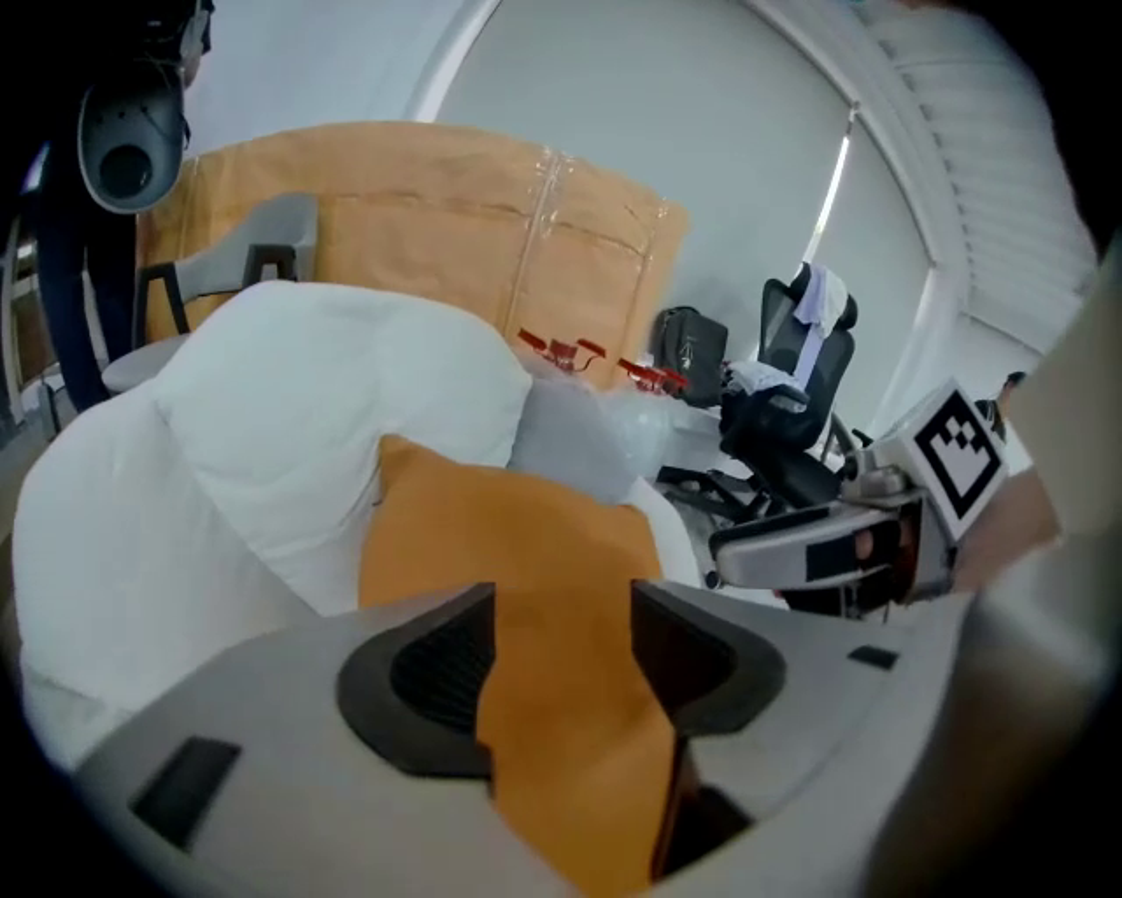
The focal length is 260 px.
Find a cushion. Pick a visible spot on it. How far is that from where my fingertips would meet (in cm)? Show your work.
Where the fingertips would meet: pixel (583, 570), depth ≈ 11.0 cm
Cushion: pixel (567, 444), depth ≈ 40.7 cm
Ahead = object depth - fingertip depth = 40.7 - 11.0 = 29.7 cm
Right of the fingertips ≈ -0.5 cm
Down from the fingertips ≈ -6.1 cm
Straight-line distance = √(ahead² + right² + down²) = √(29.7² + (-0.5)² + (-6.1)²) = 30.3 cm
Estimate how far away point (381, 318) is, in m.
0.248
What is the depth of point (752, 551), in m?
0.120
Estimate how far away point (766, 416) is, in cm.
67.0
